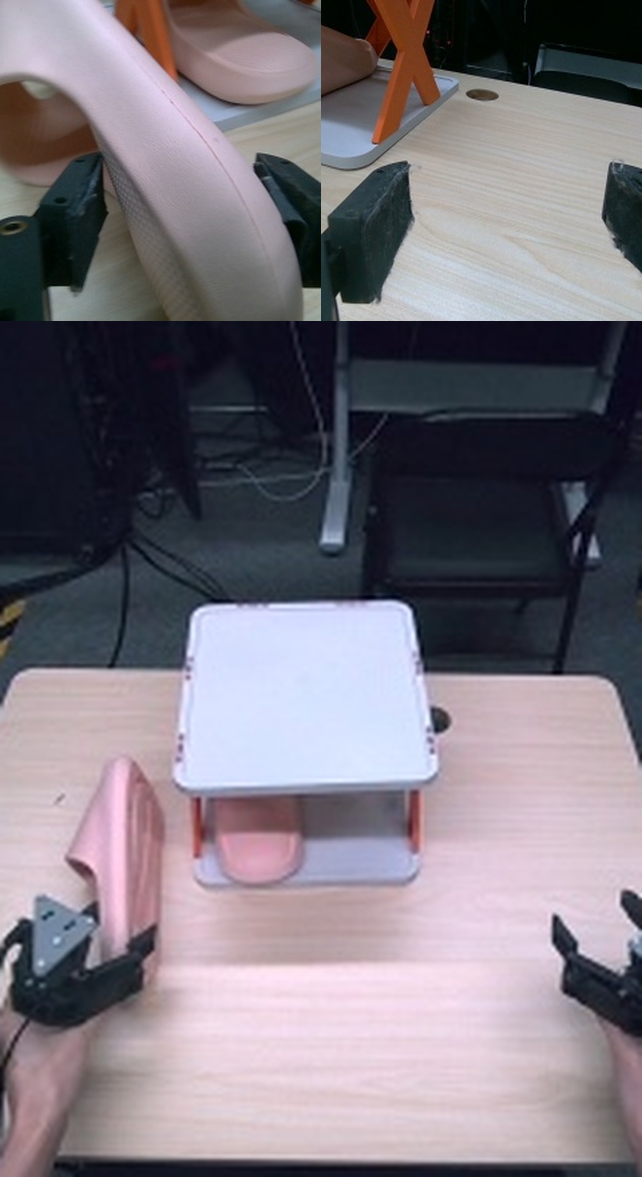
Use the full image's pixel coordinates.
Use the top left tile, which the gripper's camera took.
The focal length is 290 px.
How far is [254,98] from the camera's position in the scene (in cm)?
20.1

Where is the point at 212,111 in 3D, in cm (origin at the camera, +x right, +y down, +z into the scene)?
(3.7, -3.5, 21.1)

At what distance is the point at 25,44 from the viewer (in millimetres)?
93

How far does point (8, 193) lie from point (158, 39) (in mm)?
144

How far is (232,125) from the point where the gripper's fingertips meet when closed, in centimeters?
11.2

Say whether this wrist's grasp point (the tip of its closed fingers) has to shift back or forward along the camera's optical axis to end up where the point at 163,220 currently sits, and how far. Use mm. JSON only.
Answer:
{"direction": "back", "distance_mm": 42}

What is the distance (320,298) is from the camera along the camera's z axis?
129 mm

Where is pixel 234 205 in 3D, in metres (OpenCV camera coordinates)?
(0.017, 0.010, 0.067)

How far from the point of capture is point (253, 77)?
196 millimetres

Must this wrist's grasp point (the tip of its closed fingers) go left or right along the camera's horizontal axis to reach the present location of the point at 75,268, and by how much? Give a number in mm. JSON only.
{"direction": "left", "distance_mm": 29}

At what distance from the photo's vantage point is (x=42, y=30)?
0.300 feet

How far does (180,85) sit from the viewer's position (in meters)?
0.234

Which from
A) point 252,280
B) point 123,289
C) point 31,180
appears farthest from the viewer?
point 31,180

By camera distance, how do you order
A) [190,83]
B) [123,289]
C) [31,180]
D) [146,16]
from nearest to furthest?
[123,289]
[31,180]
[146,16]
[190,83]

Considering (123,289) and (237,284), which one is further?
(123,289)

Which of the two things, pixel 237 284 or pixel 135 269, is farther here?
pixel 135 269

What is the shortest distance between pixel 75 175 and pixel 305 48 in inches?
8.11

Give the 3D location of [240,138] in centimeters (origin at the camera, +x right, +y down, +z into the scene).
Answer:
(5.6, -1.6, 20.7)

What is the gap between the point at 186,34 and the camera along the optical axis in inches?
9.13

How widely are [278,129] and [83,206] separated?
0.180 metres

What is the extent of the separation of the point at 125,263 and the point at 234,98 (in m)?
0.133

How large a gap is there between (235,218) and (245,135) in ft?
0.500

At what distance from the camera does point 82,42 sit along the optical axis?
8.4 centimetres

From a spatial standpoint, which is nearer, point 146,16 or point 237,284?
point 237,284

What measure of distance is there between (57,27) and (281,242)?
8.8 cm

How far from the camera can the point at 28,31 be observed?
0.309ft

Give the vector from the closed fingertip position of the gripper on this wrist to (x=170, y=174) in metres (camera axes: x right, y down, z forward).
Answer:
(-0.005, -0.004, -0.042)
